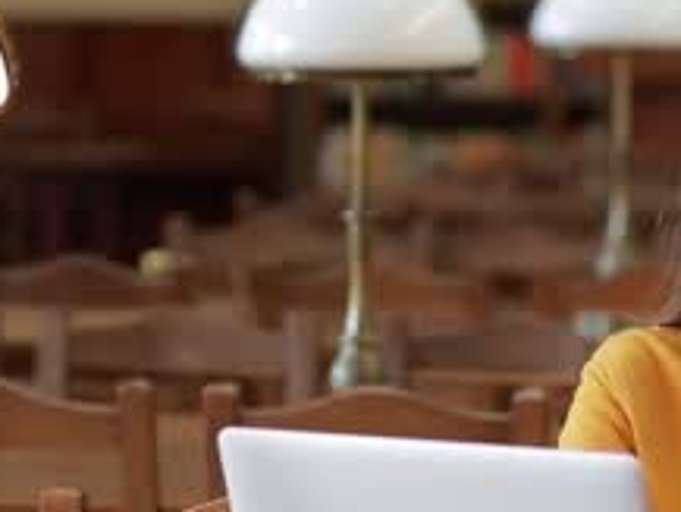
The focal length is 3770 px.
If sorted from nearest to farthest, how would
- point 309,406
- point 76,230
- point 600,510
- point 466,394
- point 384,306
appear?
1. point 600,510
2. point 309,406
3. point 466,394
4. point 384,306
5. point 76,230

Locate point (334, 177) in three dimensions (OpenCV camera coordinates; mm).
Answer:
(-23, -289, 13916)

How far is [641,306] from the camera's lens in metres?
6.61

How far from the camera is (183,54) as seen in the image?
14494mm

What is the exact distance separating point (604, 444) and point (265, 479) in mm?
414

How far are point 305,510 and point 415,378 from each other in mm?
2655

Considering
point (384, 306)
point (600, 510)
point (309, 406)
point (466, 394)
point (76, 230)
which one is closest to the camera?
point (600, 510)

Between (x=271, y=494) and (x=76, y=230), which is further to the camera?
(x=76, y=230)

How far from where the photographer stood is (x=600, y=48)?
7061 millimetres

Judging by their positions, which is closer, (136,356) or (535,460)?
(535,460)

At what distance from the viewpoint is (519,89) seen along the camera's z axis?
46.9 ft

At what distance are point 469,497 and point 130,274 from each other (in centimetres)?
426

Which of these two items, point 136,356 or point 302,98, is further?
point 302,98

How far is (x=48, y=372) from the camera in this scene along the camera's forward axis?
529 centimetres

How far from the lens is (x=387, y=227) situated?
9896 mm

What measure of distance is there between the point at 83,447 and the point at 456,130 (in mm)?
10403

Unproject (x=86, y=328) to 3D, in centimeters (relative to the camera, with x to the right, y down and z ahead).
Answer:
(-38, 11, 560)

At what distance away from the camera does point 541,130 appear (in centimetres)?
1440

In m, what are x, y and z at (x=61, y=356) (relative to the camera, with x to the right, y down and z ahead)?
(-0.39, 0.14, 5.29)

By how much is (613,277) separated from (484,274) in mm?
786

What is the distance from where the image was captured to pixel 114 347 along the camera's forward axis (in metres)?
5.43

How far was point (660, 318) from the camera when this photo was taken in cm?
292

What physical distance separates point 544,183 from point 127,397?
284 inches
